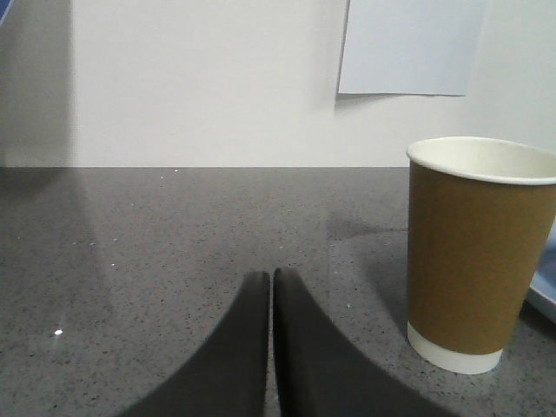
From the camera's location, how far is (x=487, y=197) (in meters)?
0.22

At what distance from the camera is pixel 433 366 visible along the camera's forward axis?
0.879ft

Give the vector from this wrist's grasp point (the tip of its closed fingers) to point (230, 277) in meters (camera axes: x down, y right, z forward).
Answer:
(0.043, -0.032, 0.238)

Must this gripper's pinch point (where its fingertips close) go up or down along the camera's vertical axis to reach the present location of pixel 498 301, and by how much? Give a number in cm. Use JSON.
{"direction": "down", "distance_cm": 3.1}

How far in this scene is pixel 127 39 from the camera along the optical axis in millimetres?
596

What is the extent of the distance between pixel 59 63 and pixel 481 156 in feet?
1.81

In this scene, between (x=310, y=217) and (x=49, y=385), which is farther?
(x=310, y=217)

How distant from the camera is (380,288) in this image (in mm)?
350

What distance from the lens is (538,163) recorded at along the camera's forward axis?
0.27 metres

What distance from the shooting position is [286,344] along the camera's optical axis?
0.08 meters

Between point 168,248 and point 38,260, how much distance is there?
111 millimetres

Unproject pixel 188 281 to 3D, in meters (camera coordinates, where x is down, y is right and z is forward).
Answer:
(0.074, -0.065, 0.353)

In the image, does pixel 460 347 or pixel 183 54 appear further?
pixel 183 54

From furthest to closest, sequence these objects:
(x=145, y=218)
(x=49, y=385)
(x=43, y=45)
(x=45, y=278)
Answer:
(x=43, y=45) > (x=145, y=218) > (x=45, y=278) > (x=49, y=385)

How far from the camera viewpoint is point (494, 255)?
22.8 centimetres

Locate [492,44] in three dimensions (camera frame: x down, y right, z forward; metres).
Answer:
(-0.214, 0.328, 0.635)

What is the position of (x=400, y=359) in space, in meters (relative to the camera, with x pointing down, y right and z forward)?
(0.106, 0.083, 0.273)

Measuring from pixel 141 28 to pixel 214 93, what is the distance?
13.0 centimetres

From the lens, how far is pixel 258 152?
666mm

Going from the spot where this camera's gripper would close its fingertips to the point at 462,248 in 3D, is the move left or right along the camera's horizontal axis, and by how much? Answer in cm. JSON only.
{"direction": "right", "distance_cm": 10.5}

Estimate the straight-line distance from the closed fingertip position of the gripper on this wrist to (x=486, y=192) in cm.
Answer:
14.8

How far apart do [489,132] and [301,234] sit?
416 millimetres

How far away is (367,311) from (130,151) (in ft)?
1.51

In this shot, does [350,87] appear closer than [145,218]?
No

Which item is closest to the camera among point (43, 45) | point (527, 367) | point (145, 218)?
point (527, 367)

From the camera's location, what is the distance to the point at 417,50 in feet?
2.04

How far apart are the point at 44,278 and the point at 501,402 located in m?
0.34
